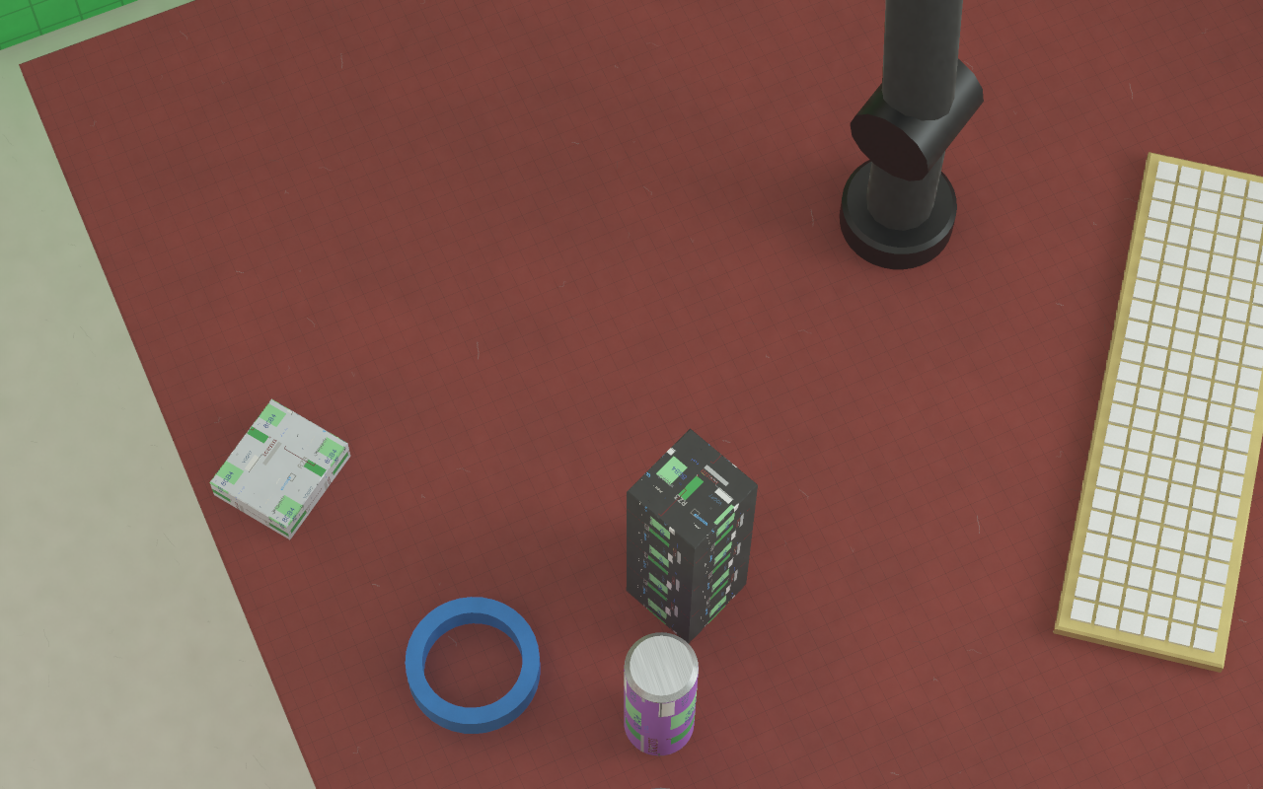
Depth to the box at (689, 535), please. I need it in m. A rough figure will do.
About 1.9 m

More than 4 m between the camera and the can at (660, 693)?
No

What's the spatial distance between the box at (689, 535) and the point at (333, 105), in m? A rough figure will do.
About 0.6 m

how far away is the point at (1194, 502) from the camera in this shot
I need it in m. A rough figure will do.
About 2.1 m

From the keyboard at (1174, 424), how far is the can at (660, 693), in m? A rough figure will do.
About 0.5 m

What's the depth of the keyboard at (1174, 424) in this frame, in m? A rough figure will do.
About 2.1 m

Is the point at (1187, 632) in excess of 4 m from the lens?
No

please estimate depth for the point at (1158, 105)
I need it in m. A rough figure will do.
About 2.3 m

